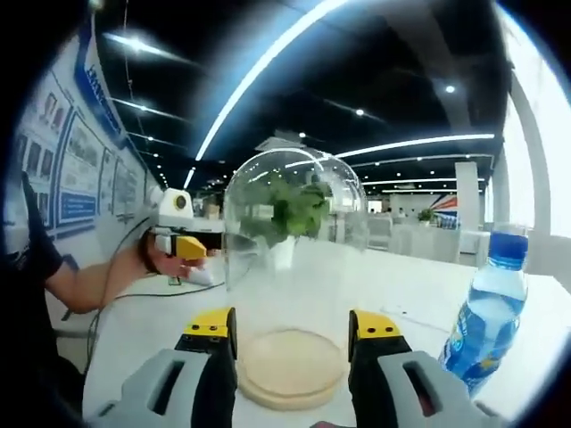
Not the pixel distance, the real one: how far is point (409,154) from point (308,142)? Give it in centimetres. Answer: 244.8 centimetres.
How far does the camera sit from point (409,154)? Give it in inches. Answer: 146.2 inches.
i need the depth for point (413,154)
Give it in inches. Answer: 144.6 inches.
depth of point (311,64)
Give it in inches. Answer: 72.5 inches.
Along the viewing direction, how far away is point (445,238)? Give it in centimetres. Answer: 76.4 centimetres.
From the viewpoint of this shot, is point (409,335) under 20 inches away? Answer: Yes.
